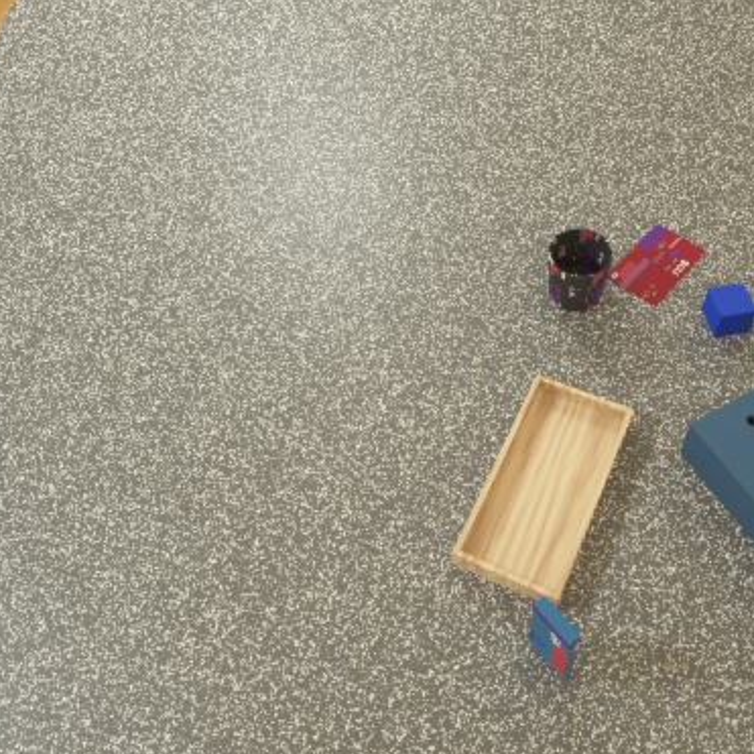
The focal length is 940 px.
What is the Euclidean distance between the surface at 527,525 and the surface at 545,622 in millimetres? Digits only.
114
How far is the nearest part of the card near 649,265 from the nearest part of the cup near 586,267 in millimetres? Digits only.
10
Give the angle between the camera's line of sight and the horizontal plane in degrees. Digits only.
57
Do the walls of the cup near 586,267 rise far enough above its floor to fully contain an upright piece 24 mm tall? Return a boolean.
True
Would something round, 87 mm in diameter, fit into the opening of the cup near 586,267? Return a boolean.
False
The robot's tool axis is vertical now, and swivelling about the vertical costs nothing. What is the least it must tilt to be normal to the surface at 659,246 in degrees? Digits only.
0
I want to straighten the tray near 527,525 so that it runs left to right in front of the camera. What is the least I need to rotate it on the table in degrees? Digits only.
63
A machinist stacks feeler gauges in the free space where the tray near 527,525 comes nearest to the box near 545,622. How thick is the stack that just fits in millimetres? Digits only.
21
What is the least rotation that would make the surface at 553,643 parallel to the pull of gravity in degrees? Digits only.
1
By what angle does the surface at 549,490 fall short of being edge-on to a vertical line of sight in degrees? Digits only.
90
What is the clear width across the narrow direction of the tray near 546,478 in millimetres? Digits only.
74
